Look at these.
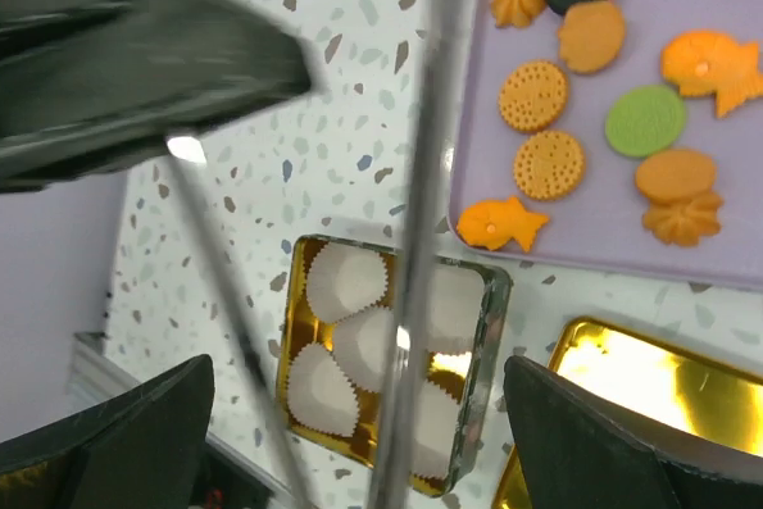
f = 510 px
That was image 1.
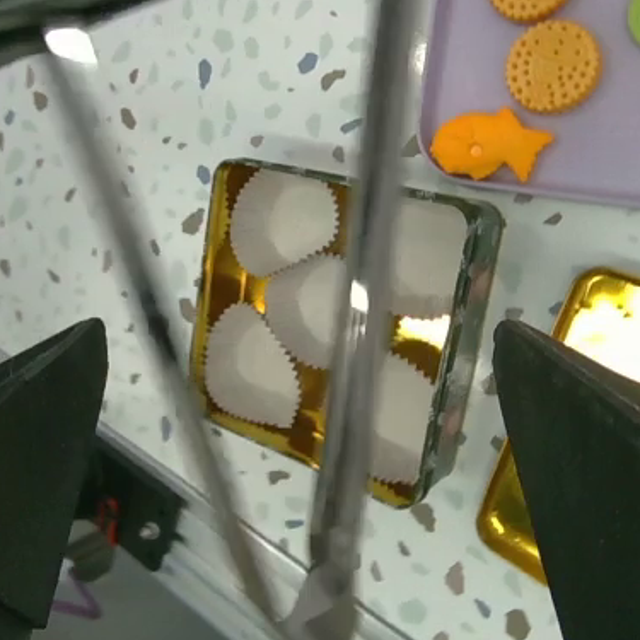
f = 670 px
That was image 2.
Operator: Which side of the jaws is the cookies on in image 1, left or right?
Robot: Right.
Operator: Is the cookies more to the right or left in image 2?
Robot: Right.
